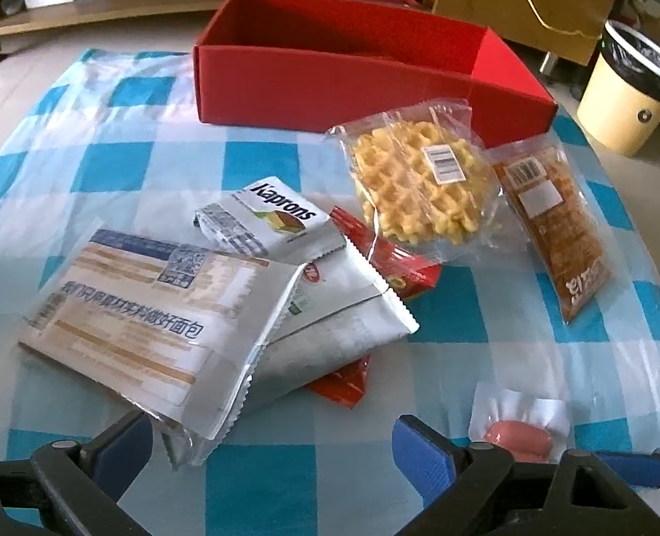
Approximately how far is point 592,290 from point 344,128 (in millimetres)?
211

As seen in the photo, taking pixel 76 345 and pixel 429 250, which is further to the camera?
pixel 429 250

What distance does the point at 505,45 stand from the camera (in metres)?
0.40

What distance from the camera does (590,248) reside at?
0.29 meters

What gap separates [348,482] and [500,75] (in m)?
0.40

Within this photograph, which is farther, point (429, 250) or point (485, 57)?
point (485, 57)

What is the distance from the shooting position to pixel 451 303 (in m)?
0.28

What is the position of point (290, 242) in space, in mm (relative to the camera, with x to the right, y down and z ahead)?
(-21, -13, 236)

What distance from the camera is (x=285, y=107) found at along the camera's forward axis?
33.1cm

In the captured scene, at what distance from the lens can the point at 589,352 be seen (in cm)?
27.6

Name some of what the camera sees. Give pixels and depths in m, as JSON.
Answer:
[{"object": "grey-white printed foil bread packet", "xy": [156, 308], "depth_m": 0.199}, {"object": "open red cardboard box", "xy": [337, 76], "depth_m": 0.311}]

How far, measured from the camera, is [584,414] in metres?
0.25

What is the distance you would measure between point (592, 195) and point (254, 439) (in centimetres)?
36.8

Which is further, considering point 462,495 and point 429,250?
point 429,250

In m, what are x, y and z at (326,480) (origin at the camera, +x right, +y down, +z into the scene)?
(0.000, 0.105, 0.207)

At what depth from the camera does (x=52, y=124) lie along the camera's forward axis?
0.33 metres

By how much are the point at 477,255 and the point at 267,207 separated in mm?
148

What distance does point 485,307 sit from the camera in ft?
0.92
